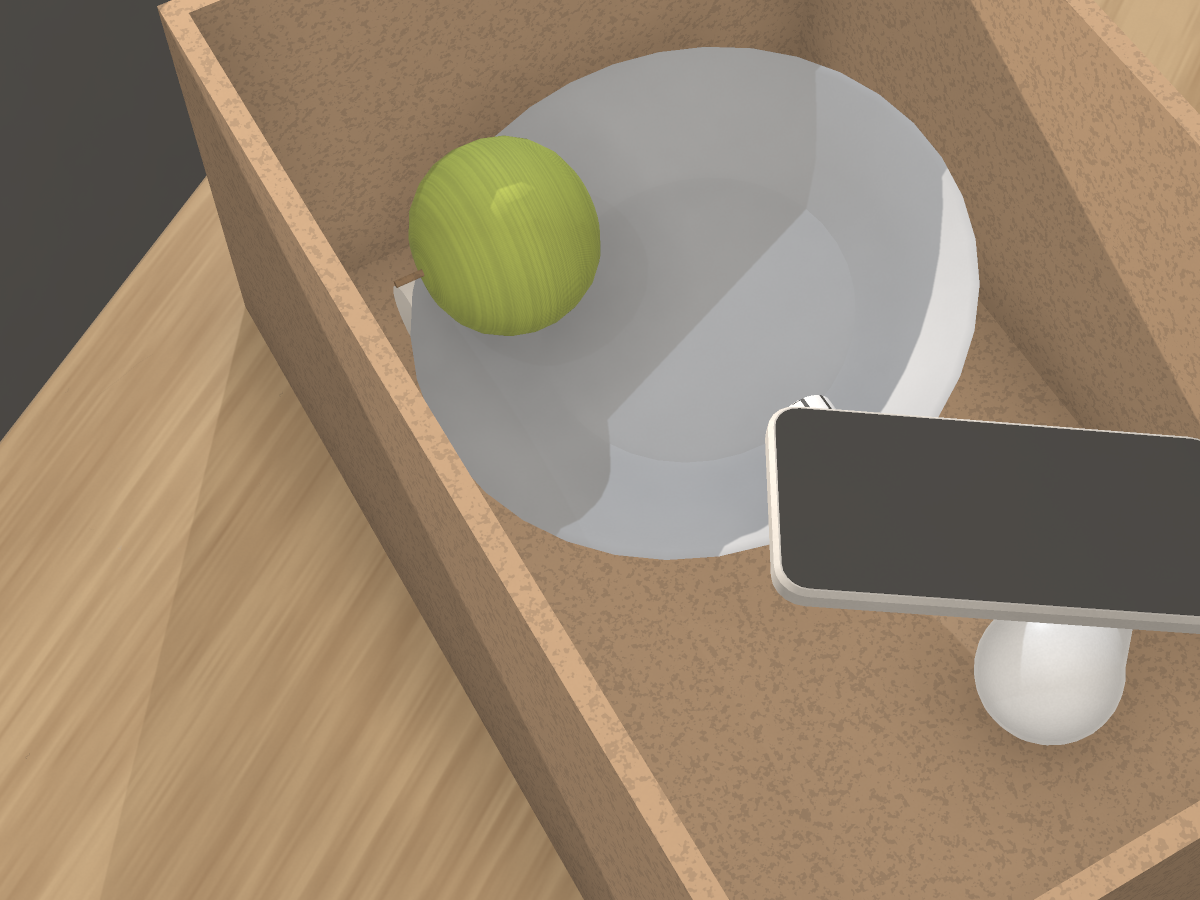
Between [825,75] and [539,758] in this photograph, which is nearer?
[539,758]

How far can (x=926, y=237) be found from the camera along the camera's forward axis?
0.64m

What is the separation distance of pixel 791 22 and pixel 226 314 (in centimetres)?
25.8

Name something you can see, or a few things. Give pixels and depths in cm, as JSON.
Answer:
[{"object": "plate", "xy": [710, 299], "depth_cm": 66.4}]

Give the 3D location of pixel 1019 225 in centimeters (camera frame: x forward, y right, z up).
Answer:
(69.4, 15.3, 8.2)

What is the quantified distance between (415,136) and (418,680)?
0.20 metres

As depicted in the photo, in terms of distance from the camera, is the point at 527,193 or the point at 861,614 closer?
the point at 527,193

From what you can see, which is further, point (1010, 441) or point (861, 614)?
point (861, 614)

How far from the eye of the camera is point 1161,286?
628 millimetres

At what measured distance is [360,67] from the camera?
66.4 cm

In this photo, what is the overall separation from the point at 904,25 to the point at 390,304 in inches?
8.82

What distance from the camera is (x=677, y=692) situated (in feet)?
2.19

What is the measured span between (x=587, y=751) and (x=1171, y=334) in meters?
0.26

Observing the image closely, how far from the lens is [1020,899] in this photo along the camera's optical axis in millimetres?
629

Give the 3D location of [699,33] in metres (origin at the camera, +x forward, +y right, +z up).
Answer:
(0.751, 0.039, 0.165)

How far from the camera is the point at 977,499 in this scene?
1.866 ft

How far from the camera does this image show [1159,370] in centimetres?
65.2

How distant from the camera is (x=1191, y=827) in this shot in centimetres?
46.9
